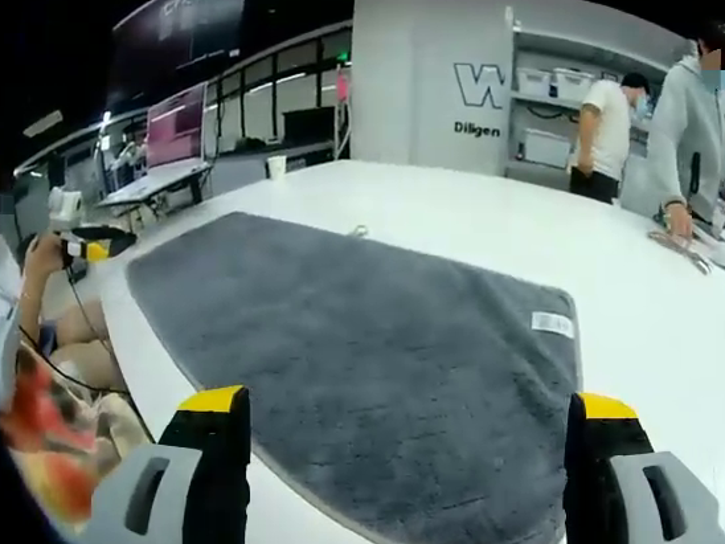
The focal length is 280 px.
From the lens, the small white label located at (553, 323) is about 9.8in away.
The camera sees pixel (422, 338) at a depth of 10.2in.
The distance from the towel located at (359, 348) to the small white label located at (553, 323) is 8.3in.
